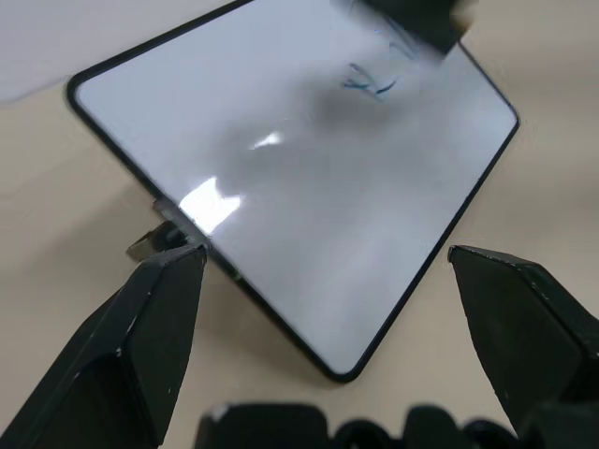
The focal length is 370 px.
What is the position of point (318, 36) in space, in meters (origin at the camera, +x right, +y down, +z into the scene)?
(0.013, -0.124, 0.240)

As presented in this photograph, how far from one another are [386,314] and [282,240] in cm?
7.1

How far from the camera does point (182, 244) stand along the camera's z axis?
16.4 centimetres

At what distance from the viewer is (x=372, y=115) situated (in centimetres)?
24.2

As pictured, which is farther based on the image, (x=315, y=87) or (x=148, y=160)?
(x=315, y=87)

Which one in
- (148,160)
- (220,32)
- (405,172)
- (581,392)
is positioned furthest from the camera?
(405,172)

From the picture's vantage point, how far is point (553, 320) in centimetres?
6.5

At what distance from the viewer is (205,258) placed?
0.360 ft

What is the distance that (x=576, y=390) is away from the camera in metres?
0.061

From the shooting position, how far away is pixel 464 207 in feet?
0.844

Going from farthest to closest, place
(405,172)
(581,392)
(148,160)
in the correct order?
(405,172) → (148,160) → (581,392)

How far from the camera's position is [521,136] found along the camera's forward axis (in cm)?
31.6

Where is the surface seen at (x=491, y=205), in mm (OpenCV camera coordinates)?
(140, -15, 266)

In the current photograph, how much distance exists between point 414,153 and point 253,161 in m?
0.117

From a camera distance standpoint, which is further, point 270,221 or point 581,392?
point 270,221

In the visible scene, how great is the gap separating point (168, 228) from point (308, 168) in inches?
3.33

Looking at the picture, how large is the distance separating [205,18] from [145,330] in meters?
0.195

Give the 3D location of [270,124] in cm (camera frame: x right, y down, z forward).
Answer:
(-1.6, -5.6, 20.4)

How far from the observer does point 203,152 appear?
18.3cm

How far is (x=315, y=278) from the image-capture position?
0.191 meters

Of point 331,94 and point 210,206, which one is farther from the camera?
point 331,94
